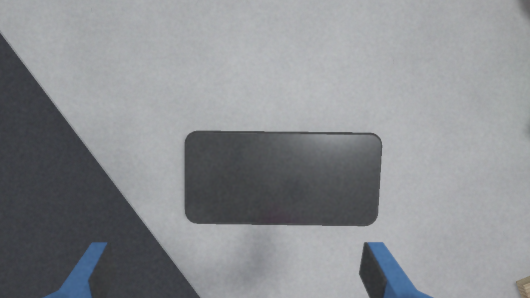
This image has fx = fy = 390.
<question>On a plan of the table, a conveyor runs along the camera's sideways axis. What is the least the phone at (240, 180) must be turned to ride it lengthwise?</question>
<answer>around 1 deg</answer>
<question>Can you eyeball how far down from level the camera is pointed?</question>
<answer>around 85 deg</answer>
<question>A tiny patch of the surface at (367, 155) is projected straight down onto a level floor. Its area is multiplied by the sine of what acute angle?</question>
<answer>around 90 deg</answer>
